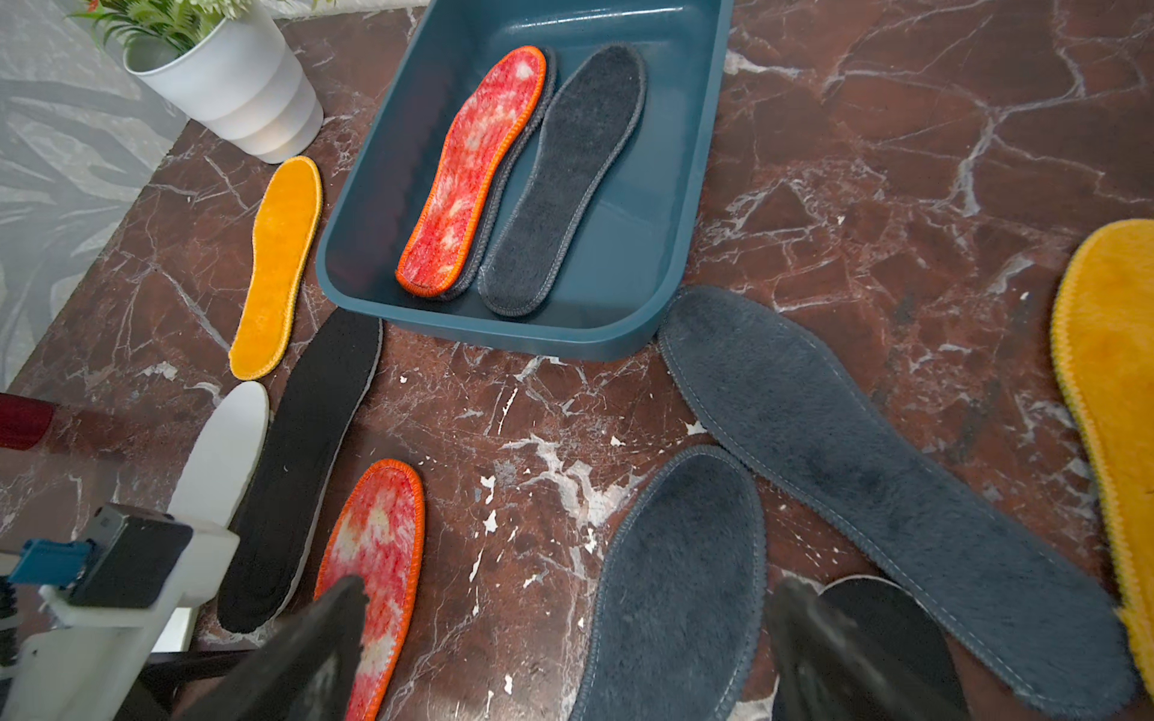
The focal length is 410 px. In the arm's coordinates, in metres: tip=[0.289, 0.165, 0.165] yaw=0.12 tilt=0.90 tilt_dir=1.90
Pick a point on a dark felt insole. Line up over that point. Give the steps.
Dark felt insole: at (682, 580)
Spot straight below the gripper: (632, 569)
Offset right in the picture ~ 0.027 m
Offset up in the picture ~ -0.004 m
Picture right, in the arm's axes = (cos(yaw), sin(yaw)) = (cos(0.12), sin(0.12)) = (0.993, 0.120)
Picture up, in the arm's axes = (-sin(yaw), cos(yaw)) = (-0.120, 0.993)
Move = offset right * picture right + offset up * picture up = 0.027 * (0.993, 0.120) + (-0.004) * (-0.120, 0.993) = (0.027, -0.001) m
Goal = tip + move = (0.289, 0.165) + (0.027, -0.001) = (0.316, 0.164) m
Distance to move = sqrt(0.027**2 + (-0.001)**2) = 0.027 m
Lined up before moving (within 0.02 m)? 0.027 >= 0.02, so no
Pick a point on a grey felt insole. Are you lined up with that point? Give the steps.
Grey felt insole: at (561, 181)
Spot straight below the gripper: (632, 569)
Offset right in the picture ~ -0.038 m
Offset up in the picture ~ 0.260 m
Picture right, in the arm's axes = (cos(yaw), sin(yaw)) = (cos(0.12), sin(0.12)) = (0.993, 0.120)
Picture up, in the arm's axes = (-sin(yaw), cos(yaw)) = (-0.120, 0.993)
Move = offset right * picture right + offset up * picture up = -0.038 * (0.993, 0.120) + 0.260 * (-0.120, 0.993) = (-0.069, 0.254) m
Goal = tip + move = (0.289, 0.165) + (-0.069, 0.254) = (0.220, 0.419) m
Distance to move = sqrt((-0.069)**2 + 0.254**2) = 0.263 m
Lined up (within 0.02 m)? 0.263 >= 0.02, so no
